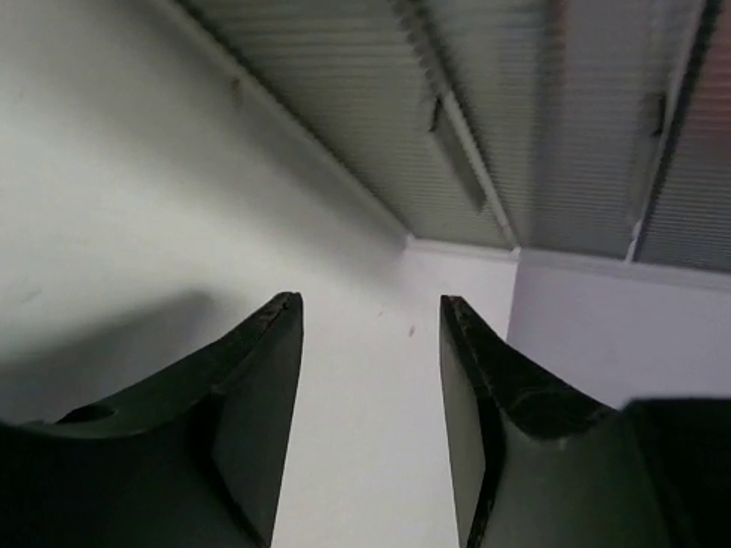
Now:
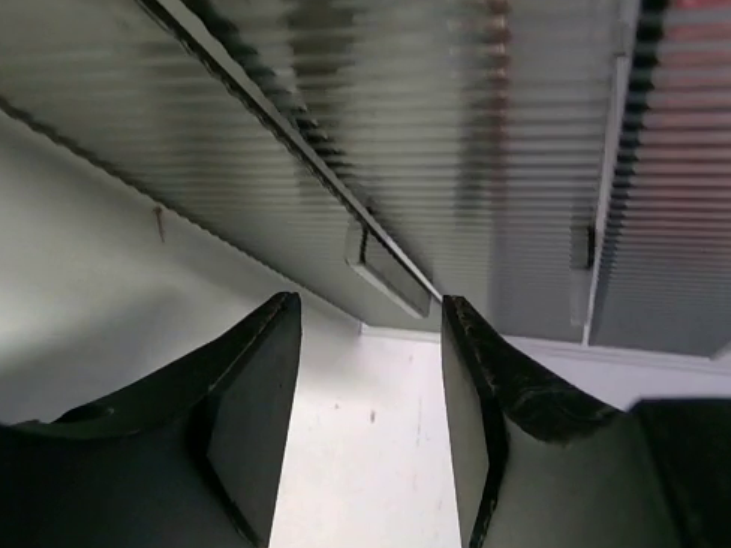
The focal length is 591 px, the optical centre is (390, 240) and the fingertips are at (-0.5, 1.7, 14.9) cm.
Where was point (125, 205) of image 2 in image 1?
[209, 69]
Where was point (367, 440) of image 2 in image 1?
[406, 355]
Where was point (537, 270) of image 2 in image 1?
[591, 159]
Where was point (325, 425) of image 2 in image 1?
[369, 331]
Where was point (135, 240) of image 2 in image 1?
[215, 108]
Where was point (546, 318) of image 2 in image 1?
[593, 225]
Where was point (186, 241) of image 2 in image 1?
[260, 119]
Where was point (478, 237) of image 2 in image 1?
[543, 113]
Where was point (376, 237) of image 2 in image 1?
[445, 111]
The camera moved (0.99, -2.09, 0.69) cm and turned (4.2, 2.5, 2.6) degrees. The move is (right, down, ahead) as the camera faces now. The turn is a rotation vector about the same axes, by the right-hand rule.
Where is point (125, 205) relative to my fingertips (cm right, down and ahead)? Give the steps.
Match in image 1: (209, 69)
Lens distortion: small
With the camera's turn undone = (209, 69) rotated by (-4.2, -2.5, -2.6) degrees = (177, 122)
Shift in y = 122 - 205 = -83 px
Pixels from centre = 122 - 240 = -118 px
Depth = (focal length * move down - pixels from centre * move ahead) / shift = (591 * (-2.09) - (-118) * 0.69) / (-83) = (-1235.19 - (-81.42)) / (-83) = -1153.77 / (-83) = 13.9 cm
Right of the camera = (x - centre x) * depth / focal length = (125 - 390) * 13.9 / 591 = -6.2 cm
Down from the camera = (y - centre y) * depth / focal length = (205 - 240) * 13.9 / 591 = -0.8 cm
Offset = (right, down, depth) - fingertips = (-6.2, -0.8, 13.9) - (-0.5, 1.7, 14.9) = (-5.7, -2.5, -1.0) cm
Between the fingers? no
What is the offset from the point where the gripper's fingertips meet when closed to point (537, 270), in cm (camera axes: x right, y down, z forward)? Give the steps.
Match in image 1: (591, 159)
Lens distortion: small
With the camera's turn undone = (591, 159) rotated by (-4.2, -2.5, -2.6) degrees = (558, 195)
Shift in y = 195 - 270 = -75 px
Pixels from centre = 195 - 240 = -45 px
Depth = (focal length * move down - pixels from centre * move ahead) / shift = (591 * (-2.09) - (-45) * 0.69) / (-75) = (-1235.19 - (-31.05)) / (-75) = -1204.14 / (-75) = 16.1 cm
Right of the camera = (x - centre x) * depth / focal length = (537 - 390) * 16.1 / 591 = 4.0 cm
Down from the camera = (y - centre y) * depth / focal length = (270 - 240) * 16.1 / 591 = 0.8 cm
Offset = (right, down, depth) - fingertips = (4.0, 0.8, 16.1) - (-0.5, 1.7, 14.9) = (4.5, -0.9, 1.2) cm
Between the fingers? maybe
